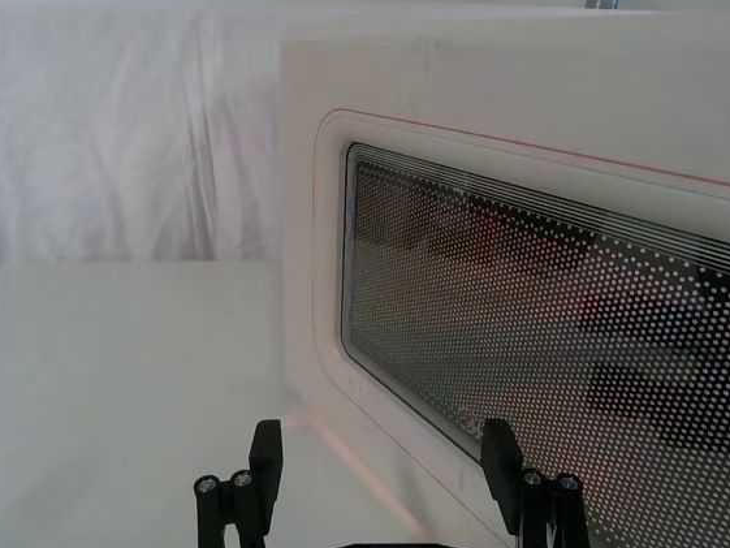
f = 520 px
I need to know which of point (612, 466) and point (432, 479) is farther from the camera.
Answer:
point (432, 479)
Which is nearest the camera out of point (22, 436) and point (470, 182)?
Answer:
point (470, 182)
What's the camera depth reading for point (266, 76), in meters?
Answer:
0.611
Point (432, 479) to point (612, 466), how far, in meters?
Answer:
0.104
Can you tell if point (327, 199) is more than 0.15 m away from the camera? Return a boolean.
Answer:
True
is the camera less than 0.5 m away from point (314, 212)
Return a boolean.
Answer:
True
